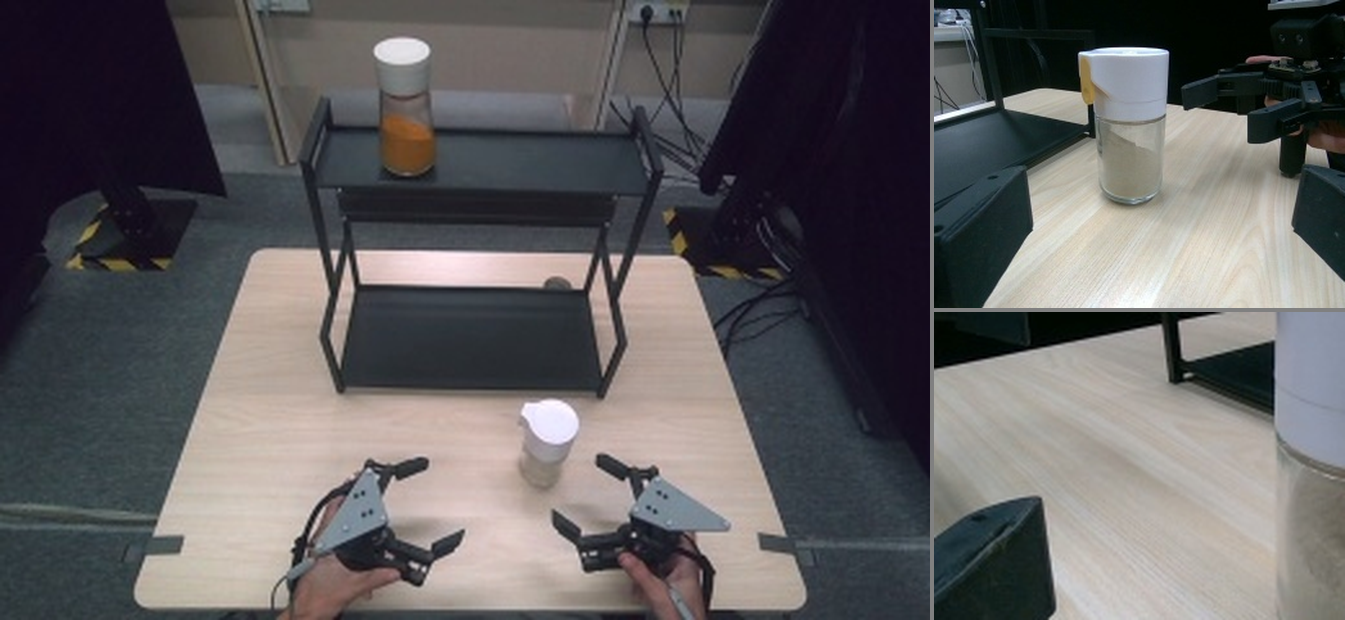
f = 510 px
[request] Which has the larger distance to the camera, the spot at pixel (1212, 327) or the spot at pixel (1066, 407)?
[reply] In terms of distance to the camera, between the spot at pixel (1212, 327) and the spot at pixel (1066, 407) the larger belongs to the spot at pixel (1212, 327).
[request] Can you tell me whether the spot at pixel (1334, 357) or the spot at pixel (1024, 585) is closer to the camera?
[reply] Between the spot at pixel (1334, 357) and the spot at pixel (1024, 585), the lens is nearest to the spot at pixel (1024, 585).
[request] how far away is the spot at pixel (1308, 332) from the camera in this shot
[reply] The camera sees the spot at pixel (1308, 332) at a depth of 0.113 m.
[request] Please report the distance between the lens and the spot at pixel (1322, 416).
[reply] The z-distance from the camera to the spot at pixel (1322, 416) is 0.119 m.
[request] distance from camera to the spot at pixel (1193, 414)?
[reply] The spot at pixel (1193, 414) has a depth from the camera of 0.392 m.
